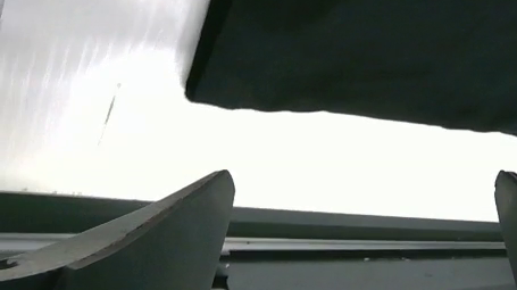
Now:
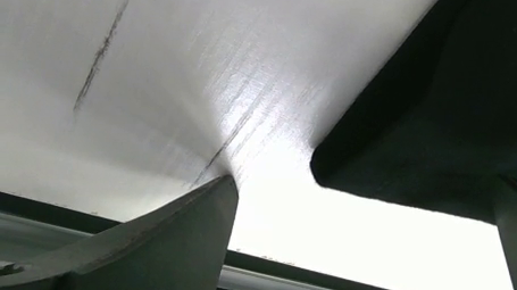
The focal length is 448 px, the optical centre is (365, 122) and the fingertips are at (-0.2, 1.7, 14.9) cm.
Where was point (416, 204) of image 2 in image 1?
[276, 107]
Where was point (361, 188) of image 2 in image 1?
[222, 99]
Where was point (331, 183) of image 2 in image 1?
[198, 98]
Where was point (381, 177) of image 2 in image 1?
[232, 86]
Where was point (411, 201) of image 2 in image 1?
[272, 106]
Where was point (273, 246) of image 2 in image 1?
[177, 175]
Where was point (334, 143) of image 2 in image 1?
[195, 66]
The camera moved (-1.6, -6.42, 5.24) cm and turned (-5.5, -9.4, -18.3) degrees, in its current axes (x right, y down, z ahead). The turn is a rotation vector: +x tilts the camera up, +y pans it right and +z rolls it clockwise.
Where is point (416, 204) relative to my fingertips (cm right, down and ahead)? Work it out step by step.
Same point in image 1: (276, 107)
Lens distortion: small
Corrected for the turn = (276, 107) rotated by (5.5, 9.4, 18.3) degrees = (365, 49)
Disparity in y = 49 - 204 = -155 px
Pixels from centre = 49 - 122 = -73 px
Depth = (focal length × move down - pixels from centre × move ahead) / disparity = (448 × (-6.42) - (-73) × 5.24) / (-155) = (-2876.16 - (-382.52)) / (-155) = -2493.64 / (-155) = 16.1 cm
Right of the camera = (x - centre x) × depth / focal length = (416 - 365) × 16.1 / 448 = 1.8 cm
Down from the camera = (y - centre y) × depth / focal length = (204 - 122) × 16.1 / 448 = 2.9 cm
From the fingertips = (right, down, depth) - fingertips = (1.8, 2.9, 16.1) - (-0.2, 1.7, 14.9) = (2.0, 1.2, 1.2) cm
Between the fingers? maybe
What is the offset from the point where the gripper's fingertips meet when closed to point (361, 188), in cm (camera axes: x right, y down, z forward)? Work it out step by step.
Same point in image 1: (222, 99)
Lens distortion: small
Corrected for the turn = (222, 99) rotated by (5.5, 9.4, 18.3) degrees = (318, 26)
Disparity in y = 26 - 188 = -162 px
Pixels from centre = 26 - 122 = -96 px
Depth = (focal length × move down - pixels from centre × move ahead) / disparity = (448 × (-6.42) - (-96) × 5.24) / (-162) = (-2876.16 - (-503.04)) / (-162) = -2373.12 / (-162) = 14.6 cm
Right of the camera = (x - centre x) × depth / focal length = (361 - 365) × 14.6 / 448 = -0.1 cm
Down from the camera = (y - centre y) × depth / focal length = (188 - 122) × 14.6 / 448 = 2.2 cm
From the fingertips = (right, down, depth) - fingertips = (-0.1, 2.2, 14.6) - (-0.2, 1.7, 14.9) = (0.1, 0.5, -0.3) cm
Between the fingers? yes
